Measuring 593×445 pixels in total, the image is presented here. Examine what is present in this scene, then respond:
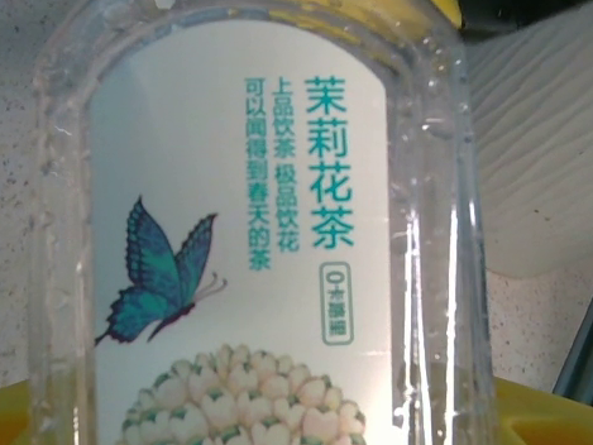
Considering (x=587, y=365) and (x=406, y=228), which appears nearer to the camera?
(x=406, y=228)

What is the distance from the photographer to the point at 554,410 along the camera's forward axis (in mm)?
73

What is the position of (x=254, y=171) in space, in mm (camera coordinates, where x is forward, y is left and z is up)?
(51, 4, 5)

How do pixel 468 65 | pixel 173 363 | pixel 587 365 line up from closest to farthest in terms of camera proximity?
1. pixel 173 363
2. pixel 468 65
3. pixel 587 365

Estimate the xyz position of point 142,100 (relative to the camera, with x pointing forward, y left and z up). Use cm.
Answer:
(5.1, 1.6, 1.3)

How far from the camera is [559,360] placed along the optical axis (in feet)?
1.44

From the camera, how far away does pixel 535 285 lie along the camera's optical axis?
476 mm

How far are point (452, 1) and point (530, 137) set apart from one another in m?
0.25

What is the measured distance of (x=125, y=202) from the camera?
4.9 cm

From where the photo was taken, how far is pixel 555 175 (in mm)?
361

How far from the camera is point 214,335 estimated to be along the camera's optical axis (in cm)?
4.7

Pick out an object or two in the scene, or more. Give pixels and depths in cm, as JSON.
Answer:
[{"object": "white butterfly-and-flower label", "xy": [243, 285], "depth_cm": 4.8}]

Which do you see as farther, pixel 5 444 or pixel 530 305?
pixel 530 305

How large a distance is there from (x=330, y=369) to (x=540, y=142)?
358mm

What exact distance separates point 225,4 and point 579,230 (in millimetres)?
401

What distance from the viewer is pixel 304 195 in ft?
0.17

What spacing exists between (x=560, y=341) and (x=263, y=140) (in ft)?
1.57

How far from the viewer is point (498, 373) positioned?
1.283 feet
